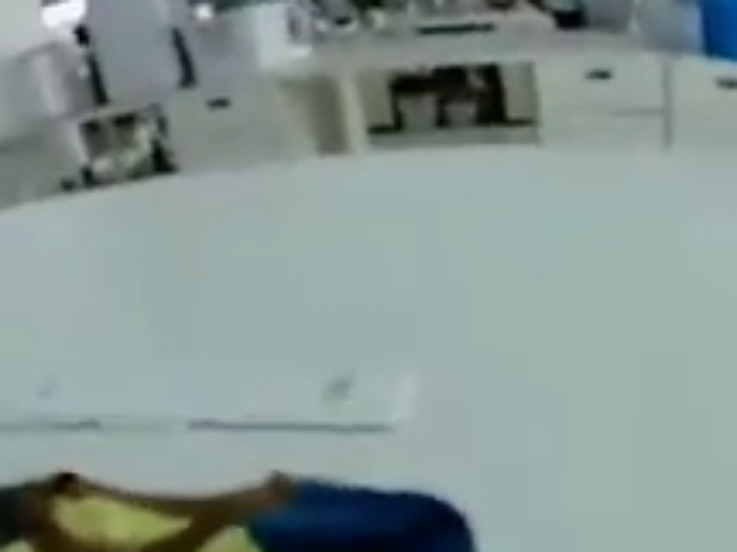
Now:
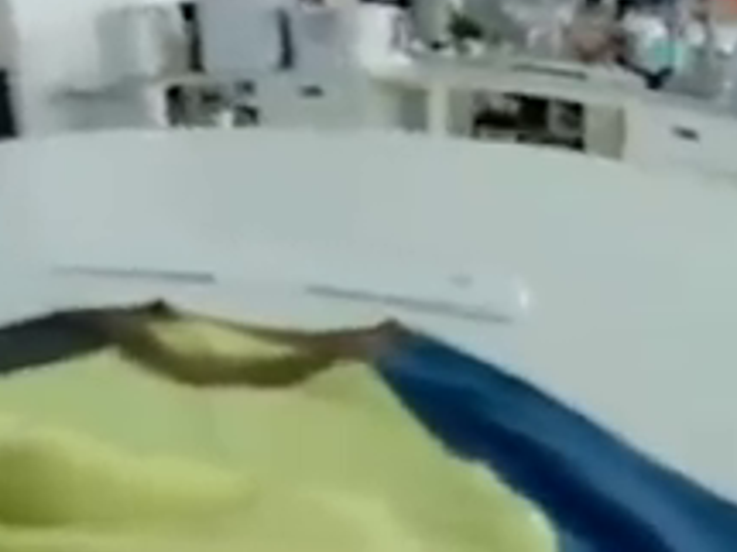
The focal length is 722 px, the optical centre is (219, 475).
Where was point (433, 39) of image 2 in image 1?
[337, 15]
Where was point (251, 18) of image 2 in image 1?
[147, 41]
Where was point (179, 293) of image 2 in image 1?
[80, 452]
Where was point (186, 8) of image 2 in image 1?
[83, 38]
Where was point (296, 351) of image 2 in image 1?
[183, 523]
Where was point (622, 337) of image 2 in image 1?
[517, 416]
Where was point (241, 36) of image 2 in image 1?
[140, 60]
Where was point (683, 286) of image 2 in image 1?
[589, 320]
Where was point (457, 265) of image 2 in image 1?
[349, 351]
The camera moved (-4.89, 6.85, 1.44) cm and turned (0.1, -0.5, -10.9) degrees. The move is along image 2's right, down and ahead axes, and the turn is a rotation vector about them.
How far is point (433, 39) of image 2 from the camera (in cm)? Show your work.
In image 1: (337, 15)
Lens distortion: too large to triangulate
Estimated depth ≈ 450.6 cm
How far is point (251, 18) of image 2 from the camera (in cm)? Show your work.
In image 1: (147, 41)
Lens distortion: too large to triangulate
Estimated depth ≈ 202.4 cm
